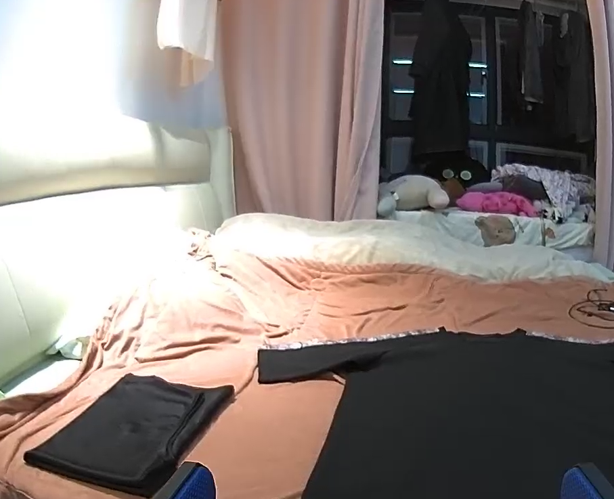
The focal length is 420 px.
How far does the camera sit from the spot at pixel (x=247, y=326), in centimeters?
97.7 centimeters

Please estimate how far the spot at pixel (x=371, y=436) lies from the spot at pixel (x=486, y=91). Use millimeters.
2656 millimeters

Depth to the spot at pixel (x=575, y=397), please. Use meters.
0.531 meters

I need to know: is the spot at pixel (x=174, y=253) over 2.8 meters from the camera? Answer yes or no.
no

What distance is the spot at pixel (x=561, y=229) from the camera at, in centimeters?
176.8 centimeters

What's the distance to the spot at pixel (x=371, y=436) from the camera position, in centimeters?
49.8 centimeters

